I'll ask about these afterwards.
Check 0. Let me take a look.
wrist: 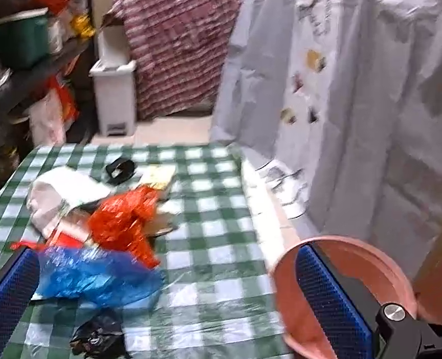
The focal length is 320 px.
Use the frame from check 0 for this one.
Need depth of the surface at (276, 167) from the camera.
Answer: 119.1 cm
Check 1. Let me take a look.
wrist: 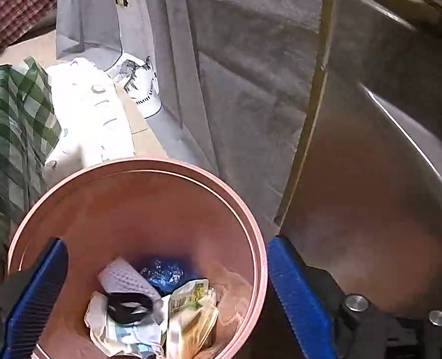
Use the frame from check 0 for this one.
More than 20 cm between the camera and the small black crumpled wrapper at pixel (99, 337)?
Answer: Yes
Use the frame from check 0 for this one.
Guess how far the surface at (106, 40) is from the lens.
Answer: 131.9 cm
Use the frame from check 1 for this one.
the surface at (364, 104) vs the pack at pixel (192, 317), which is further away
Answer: The pack at pixel (192, 317)
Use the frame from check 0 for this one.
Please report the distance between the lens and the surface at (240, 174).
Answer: 61.6 cm
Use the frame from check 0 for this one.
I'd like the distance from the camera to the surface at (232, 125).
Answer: 135.3 cm
